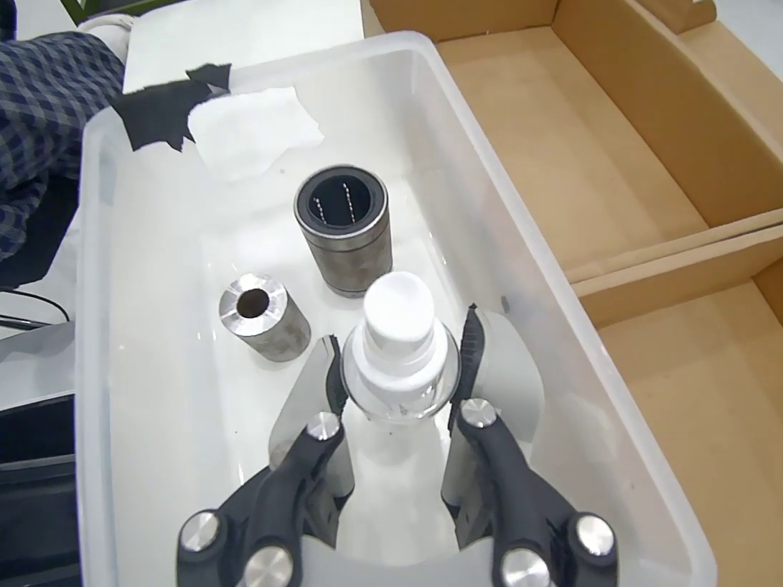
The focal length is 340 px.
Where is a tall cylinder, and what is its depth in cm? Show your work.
Position in the image: (344, 228)
Edges: (309, 246), (388, 211)
Apparent size = √((388 − 309)² + (246 − 211)²) = 86 px
Physical size ≈ 4.7 cm
Depth = focal length × physical size ÷ apparent size = 340 × 4.7 ÷ 86 = 18.6 cm
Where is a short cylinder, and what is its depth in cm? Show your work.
Position in the image: (263, 318)
Edges: (231, 283), (300, 352)
Apparent size = √((300 − 231)² + (352 − 283)²) = 98 px
Physical size ≈ 5.8 cm
Depth = focal length × physical size ÷ apparent size = 340 × 5.8 ÷ 98 = 20.1 cm
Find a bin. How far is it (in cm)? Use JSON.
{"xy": [92, 332], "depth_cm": 13.7}
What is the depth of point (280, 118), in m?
0.205
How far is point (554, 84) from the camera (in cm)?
30.8
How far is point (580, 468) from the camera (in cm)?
15.4
